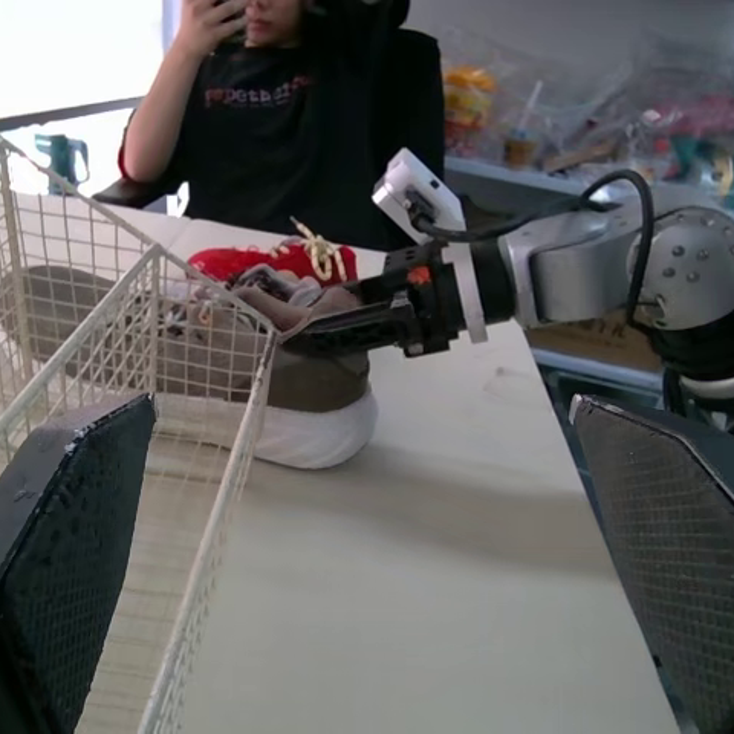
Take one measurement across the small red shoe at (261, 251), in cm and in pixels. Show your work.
True span ≈ 13.6 cm
Opposite edges: (210, 249), (355, 255)
Span in the image = √((355 - 210)² + (255 - 249)²) = 145 px
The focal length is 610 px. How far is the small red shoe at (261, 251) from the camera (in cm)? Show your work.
Distance = focal length · true span / span in the image = 610 · 13.6 / 145 = 57.2 cm
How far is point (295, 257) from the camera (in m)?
0.536
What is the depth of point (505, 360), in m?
0.557
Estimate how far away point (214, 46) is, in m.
1.019
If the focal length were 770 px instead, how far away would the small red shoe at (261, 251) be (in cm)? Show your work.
Distance = focal length · true span / span in the image = 770 · 13.6 / 145 = 72.2 cm
